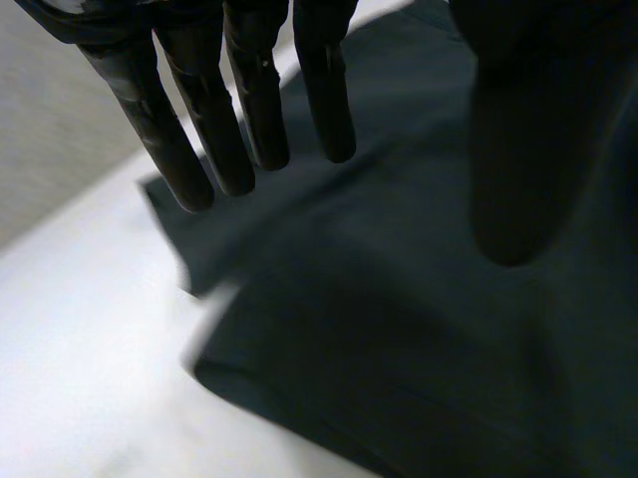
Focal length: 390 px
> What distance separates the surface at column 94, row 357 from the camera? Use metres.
0.337m
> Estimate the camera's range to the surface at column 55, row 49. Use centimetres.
58.8cm
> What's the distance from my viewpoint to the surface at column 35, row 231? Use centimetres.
64.2cm
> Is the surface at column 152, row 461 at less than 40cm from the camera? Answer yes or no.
yes
